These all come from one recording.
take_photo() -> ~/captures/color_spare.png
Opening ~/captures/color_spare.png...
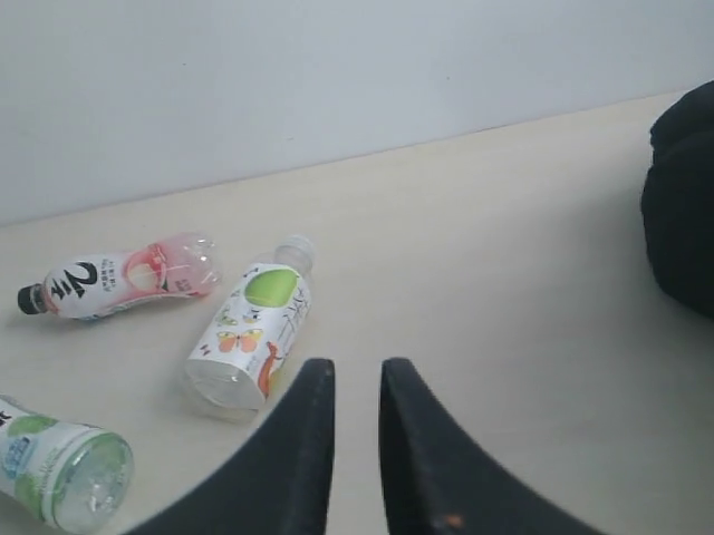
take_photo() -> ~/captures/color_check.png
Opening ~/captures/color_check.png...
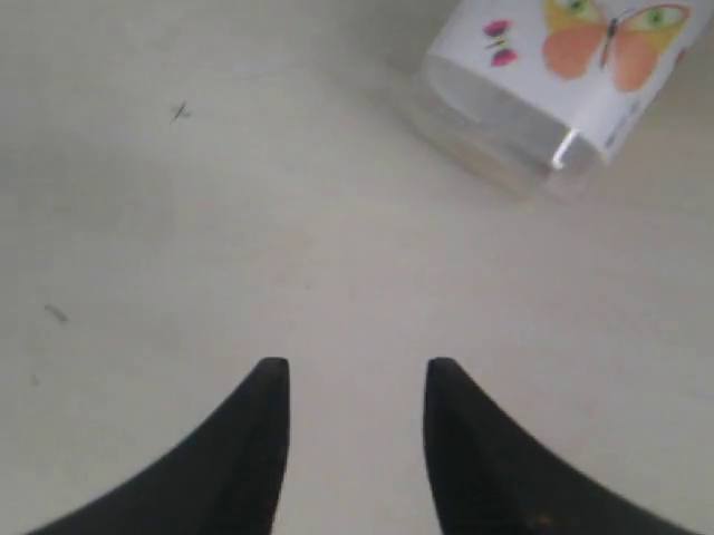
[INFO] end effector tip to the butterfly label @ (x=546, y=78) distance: 9 cm
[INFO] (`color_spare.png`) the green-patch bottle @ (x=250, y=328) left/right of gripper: Left
